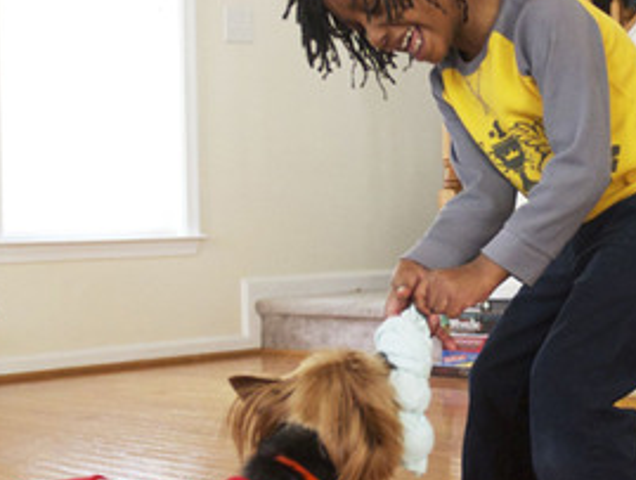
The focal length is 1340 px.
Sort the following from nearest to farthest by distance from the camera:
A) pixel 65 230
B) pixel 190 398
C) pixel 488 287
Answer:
pixel 488 287, pixel 190 398, pixel 65 230

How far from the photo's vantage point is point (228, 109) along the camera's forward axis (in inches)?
224

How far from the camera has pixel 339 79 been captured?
6018 mm

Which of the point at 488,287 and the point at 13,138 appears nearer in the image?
the point at 488,287

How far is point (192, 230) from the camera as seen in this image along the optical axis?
5.58 metres

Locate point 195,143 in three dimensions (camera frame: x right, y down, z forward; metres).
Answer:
(-0.50, -0.39, 5.55)

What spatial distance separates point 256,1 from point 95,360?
1691 mm

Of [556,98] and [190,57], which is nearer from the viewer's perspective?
[556,98]

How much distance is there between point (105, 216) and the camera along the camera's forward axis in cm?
533

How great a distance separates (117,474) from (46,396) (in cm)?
157

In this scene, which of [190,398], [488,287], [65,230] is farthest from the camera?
[65,230]

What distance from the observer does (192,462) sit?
123 inches

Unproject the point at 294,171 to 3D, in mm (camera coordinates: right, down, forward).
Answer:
(-102, -300, 5942)

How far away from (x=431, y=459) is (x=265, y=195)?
286cm

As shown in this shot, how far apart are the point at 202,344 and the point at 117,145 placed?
2.89 ft

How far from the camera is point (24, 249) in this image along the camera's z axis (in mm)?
5000

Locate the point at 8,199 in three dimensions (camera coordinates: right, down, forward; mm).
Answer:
(-1139, -145, 5037)

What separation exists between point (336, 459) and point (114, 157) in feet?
13.4

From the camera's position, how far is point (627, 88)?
178cm

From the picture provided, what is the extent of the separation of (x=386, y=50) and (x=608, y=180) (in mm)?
345

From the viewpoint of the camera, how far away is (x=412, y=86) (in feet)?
21.0

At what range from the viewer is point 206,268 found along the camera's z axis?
562 cm

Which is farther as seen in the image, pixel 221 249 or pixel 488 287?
pixel 221 249
